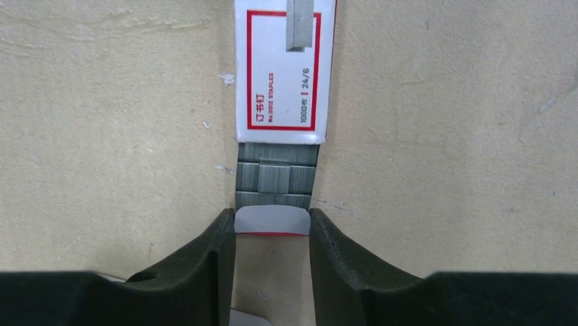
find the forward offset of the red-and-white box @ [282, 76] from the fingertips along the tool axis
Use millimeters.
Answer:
Around 27 mm forward.
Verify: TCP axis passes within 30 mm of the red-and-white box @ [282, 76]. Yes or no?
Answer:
no
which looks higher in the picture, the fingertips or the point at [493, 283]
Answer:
The fingertips are higher in the picture.
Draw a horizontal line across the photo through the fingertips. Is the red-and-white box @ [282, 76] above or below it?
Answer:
The red-and-white box @ [282, 76] appears above the fingertips in the photo.
